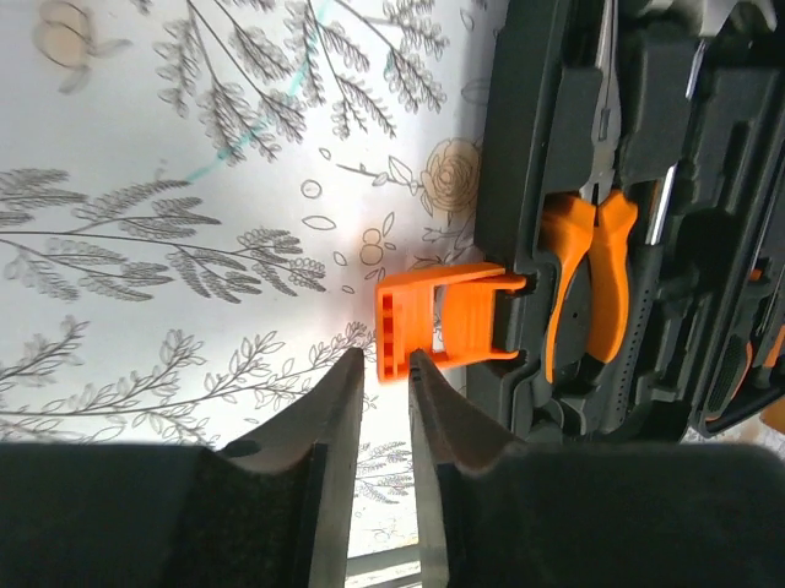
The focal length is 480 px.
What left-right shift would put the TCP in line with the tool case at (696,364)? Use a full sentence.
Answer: The left-right offset of the tool case with respect to the end effector is 16.4 cm to the right.
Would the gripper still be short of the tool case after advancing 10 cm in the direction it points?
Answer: no
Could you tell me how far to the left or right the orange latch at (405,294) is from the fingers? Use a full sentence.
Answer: Measured left/right from the fingertips, the orange latch at (405,294) sits 0.7 cm to the right.
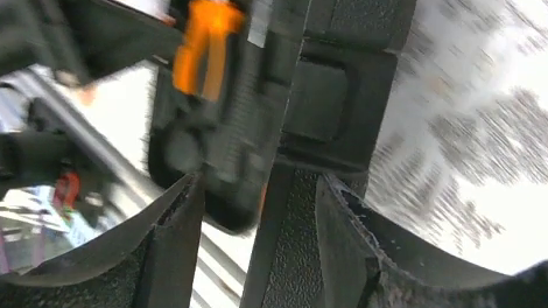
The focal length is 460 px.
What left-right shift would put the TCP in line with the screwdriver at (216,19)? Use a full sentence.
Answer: The left-right offset of the screwdriver at (216,19) with respect to the end effector is 3.4 cm to the left.
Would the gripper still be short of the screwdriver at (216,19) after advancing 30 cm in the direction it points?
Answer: no
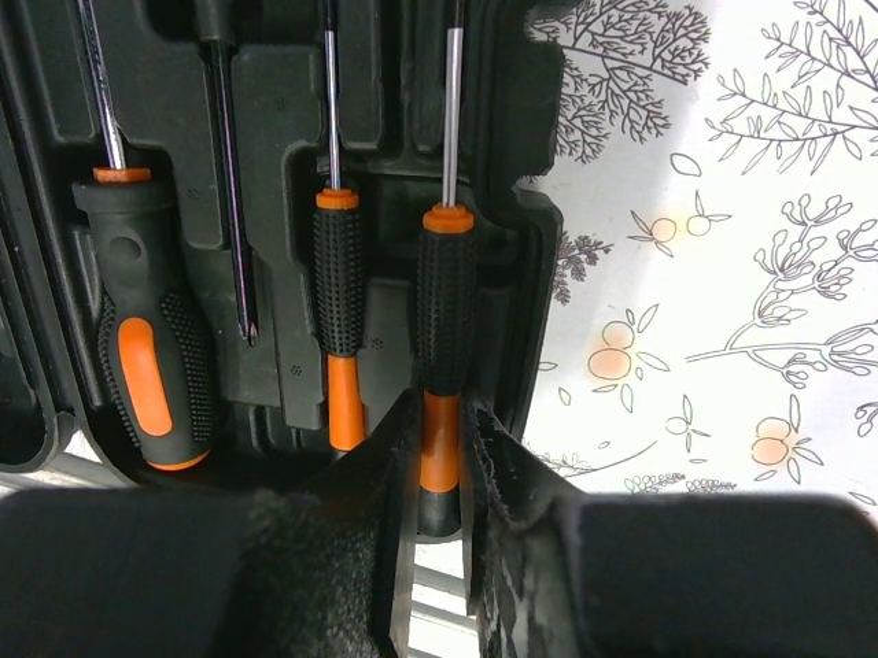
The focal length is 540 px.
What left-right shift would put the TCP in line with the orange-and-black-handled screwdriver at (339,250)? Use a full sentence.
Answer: The left-right offset of the orange-and-black-handled screwdriver at (339,250) with respect to the end effector is 2.6 cm to the left.
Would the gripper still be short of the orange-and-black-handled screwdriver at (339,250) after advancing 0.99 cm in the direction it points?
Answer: yes
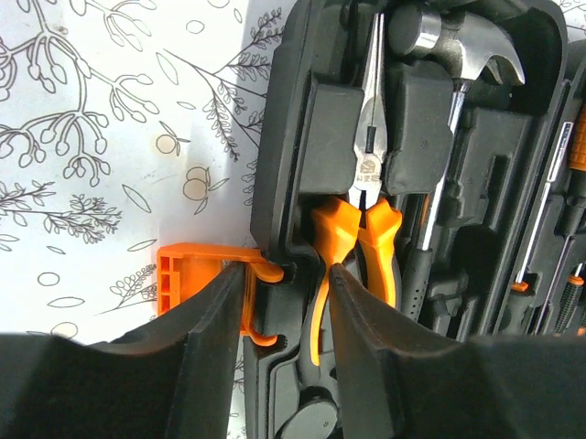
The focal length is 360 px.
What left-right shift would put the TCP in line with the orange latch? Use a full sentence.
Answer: The left-right offset of the orange latch with respect to the end effector is 3.9 cm to the left.
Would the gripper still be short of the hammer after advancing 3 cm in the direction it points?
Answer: yes
